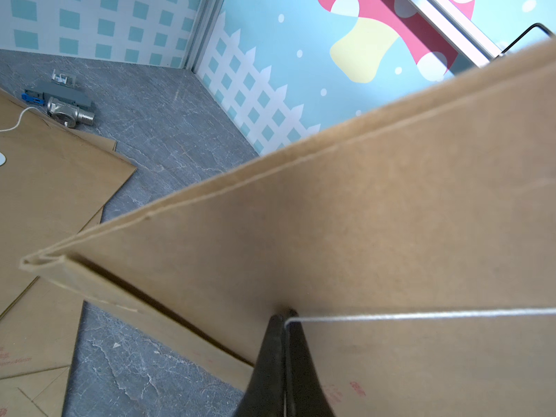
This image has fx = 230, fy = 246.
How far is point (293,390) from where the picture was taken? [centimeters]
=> 6.4 cm
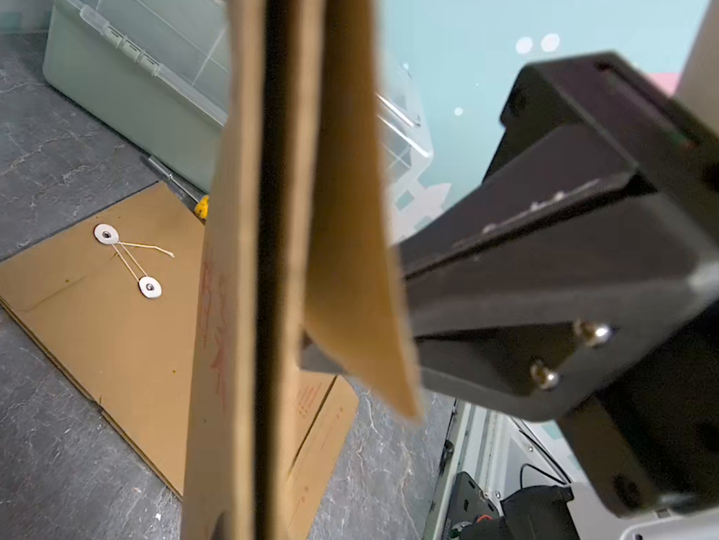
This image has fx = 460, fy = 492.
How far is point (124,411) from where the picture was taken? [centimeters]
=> 34.4 cm
